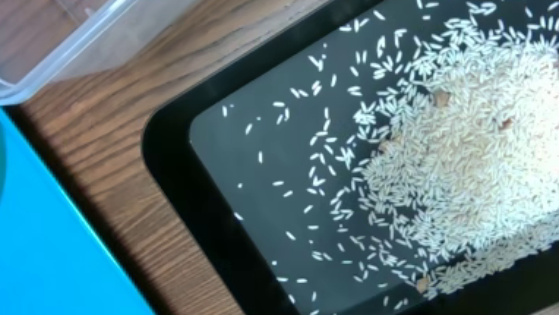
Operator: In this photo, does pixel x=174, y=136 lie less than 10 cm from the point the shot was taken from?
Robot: No.
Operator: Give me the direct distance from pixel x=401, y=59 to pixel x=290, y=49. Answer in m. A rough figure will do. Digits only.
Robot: 0.06
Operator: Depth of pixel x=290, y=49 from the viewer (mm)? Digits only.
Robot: 263
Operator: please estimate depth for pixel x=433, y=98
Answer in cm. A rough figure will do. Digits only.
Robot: 26
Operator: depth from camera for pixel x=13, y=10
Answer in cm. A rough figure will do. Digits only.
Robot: 29
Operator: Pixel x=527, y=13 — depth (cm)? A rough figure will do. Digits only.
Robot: 24
